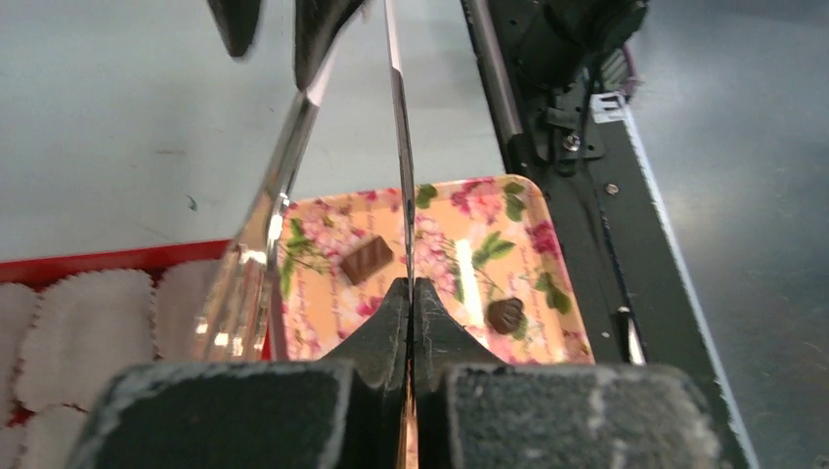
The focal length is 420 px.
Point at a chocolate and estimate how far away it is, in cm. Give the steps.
Position in the image: (361, 264)
Endpoints: (346, 274), (388, 246)
Apparent span = sqrt((388 - 346)^2 + (274 - 246)^2) = 50 px
Real span ≈ 3.7 cm
Distance = focal length * real span / apparent span = 420 * 3.7 / 50 = 31.1 cm
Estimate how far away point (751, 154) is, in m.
0.426
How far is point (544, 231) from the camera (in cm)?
34.3
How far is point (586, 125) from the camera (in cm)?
38.5
